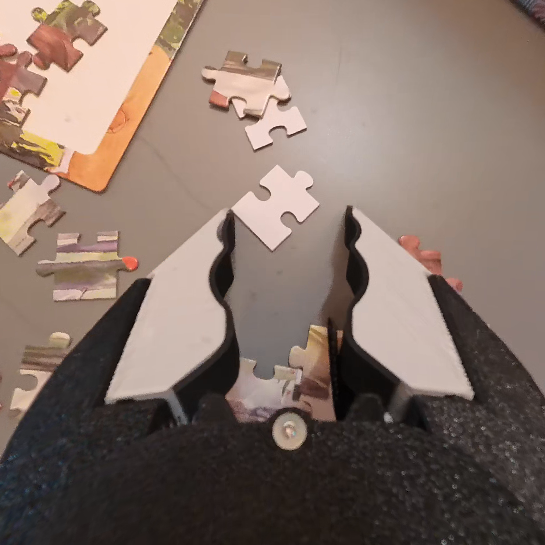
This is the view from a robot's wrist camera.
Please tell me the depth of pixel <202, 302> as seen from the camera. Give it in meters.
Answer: 0.086 m, roughly.
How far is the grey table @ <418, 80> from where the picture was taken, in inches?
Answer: Close to 5.8 in.
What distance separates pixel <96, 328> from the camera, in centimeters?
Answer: 8.1 cm, roughly.
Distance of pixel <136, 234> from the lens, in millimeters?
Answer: I'd estimate 157 mm.
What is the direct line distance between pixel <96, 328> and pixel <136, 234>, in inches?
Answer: Around 3.4 in, point to point.
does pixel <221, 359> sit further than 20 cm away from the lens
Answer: no
